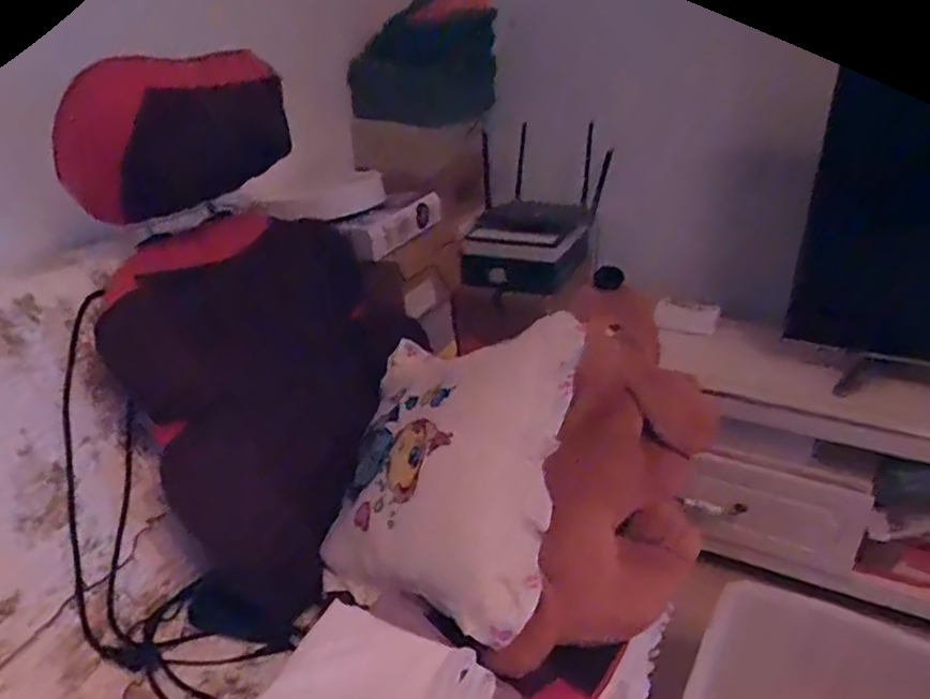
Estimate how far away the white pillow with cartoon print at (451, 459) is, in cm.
82.1
